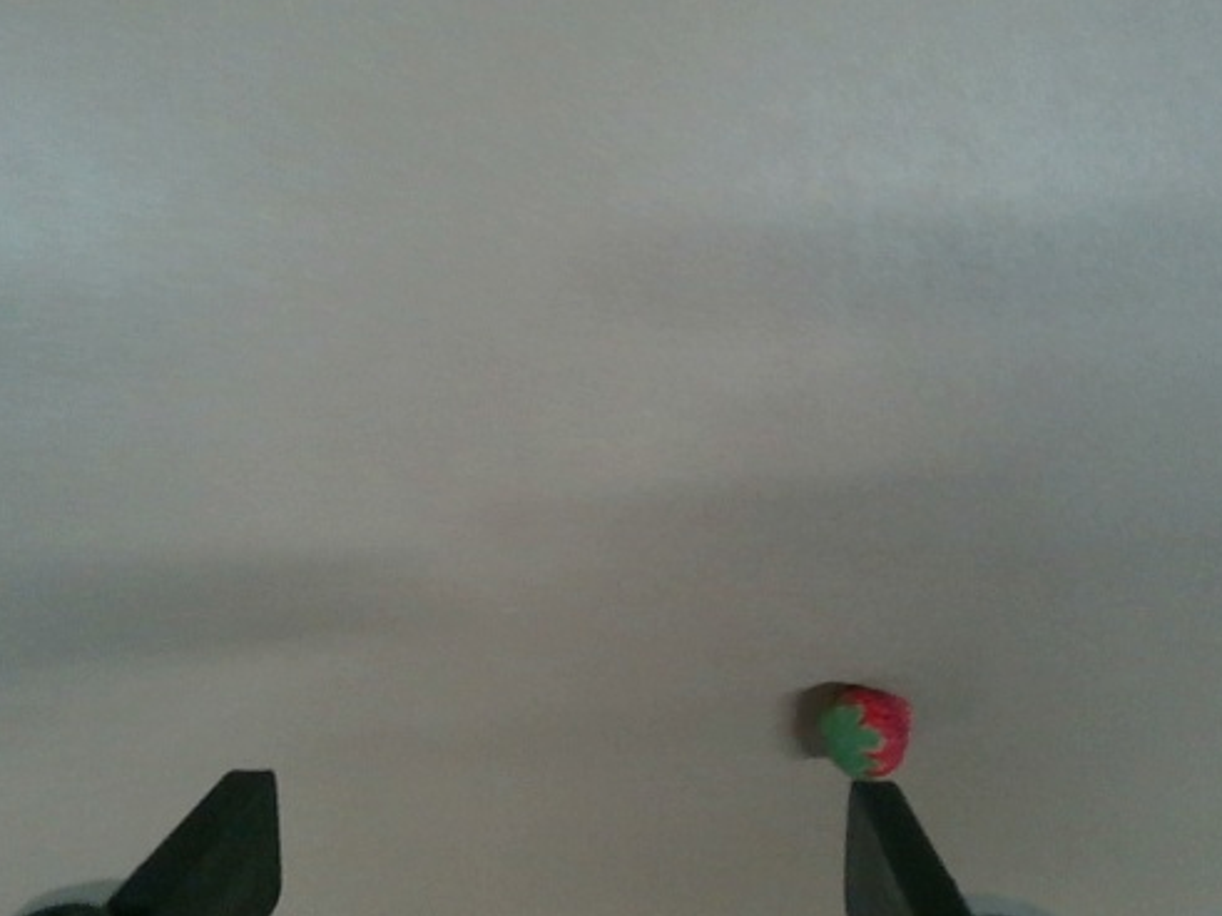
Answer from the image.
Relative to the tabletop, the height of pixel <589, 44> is 0.0 cm.
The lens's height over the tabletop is 31.1 cm.
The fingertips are 16.6 cm off the tabletop.
